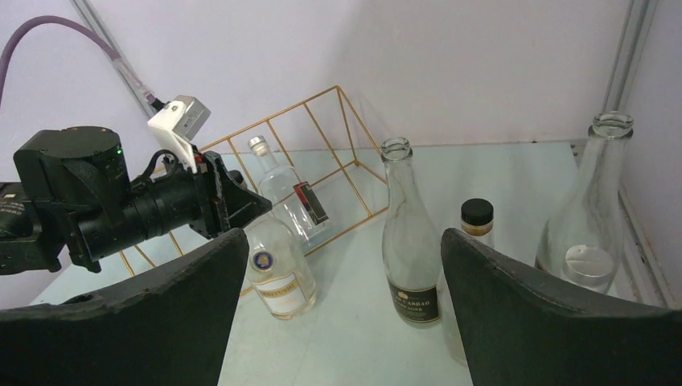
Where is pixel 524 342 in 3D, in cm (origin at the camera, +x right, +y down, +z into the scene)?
(4.1, 3.4, 7.8)

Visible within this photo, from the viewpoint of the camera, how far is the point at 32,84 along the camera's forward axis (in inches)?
31.26

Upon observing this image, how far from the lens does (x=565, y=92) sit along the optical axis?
0.710m

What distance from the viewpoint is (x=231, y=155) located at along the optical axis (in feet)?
3.486

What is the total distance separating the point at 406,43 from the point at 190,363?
0.756 meters

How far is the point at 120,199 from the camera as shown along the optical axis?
0.316 metres

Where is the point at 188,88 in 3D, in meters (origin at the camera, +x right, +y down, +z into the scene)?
(-0.439, -0.296, 0.971)

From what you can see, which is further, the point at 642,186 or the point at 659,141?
the point at 642,186

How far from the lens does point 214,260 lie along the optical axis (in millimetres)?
114

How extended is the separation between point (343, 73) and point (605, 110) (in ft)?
1.839

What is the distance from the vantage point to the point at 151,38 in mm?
895

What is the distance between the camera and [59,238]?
309 millimetres

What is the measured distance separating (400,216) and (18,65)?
3.046 feet

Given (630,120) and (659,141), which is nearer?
(630,120)

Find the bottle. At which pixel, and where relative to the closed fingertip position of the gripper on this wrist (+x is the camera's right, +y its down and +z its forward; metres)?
(277, 269), offset (-0.092, 0.088, 0.334)

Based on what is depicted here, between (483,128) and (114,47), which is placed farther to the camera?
(114,47)

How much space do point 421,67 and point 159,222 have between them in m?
0.622

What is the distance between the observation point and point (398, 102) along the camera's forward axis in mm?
827
